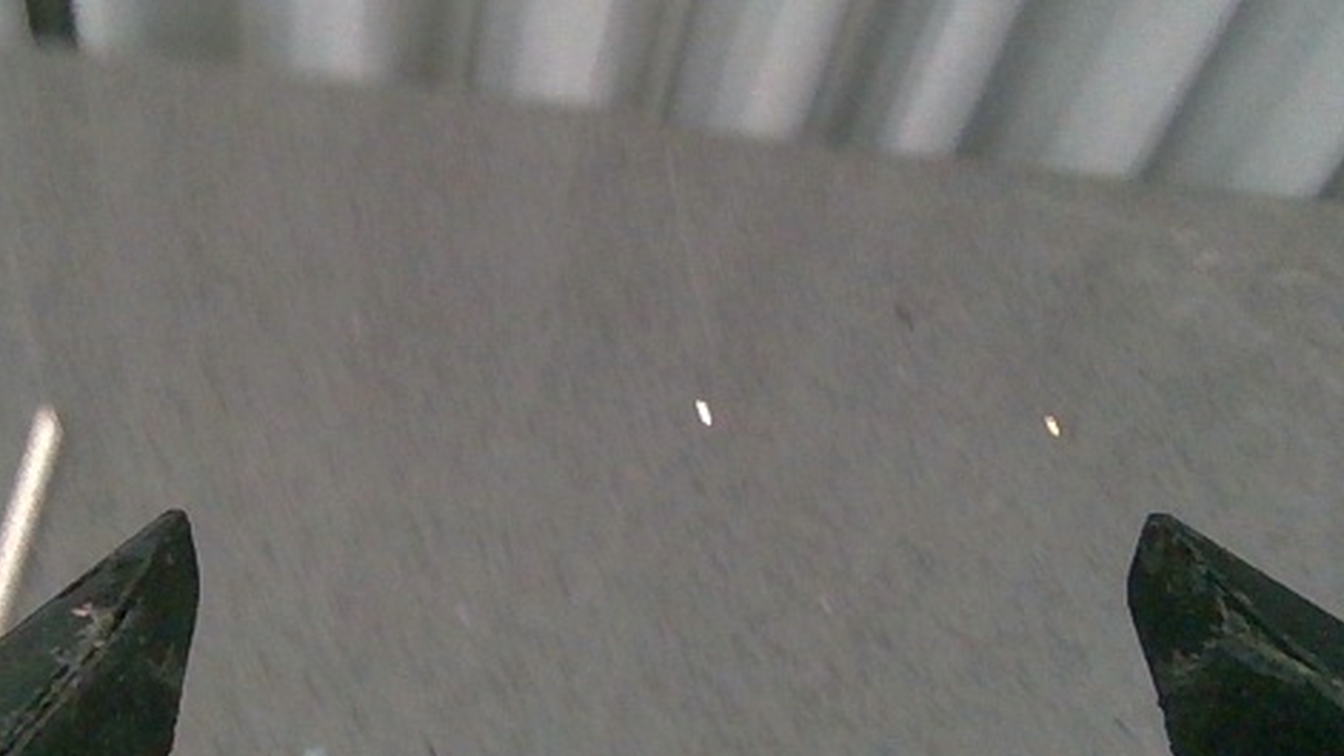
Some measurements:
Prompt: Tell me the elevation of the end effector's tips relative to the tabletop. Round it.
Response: 0.25 meters

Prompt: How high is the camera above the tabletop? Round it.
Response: 0.33 meters

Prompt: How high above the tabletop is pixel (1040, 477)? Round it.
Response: 0.00 meters

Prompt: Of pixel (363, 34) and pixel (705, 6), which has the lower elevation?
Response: Pixel (363, 34)

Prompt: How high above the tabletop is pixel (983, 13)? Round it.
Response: 0.08 meters

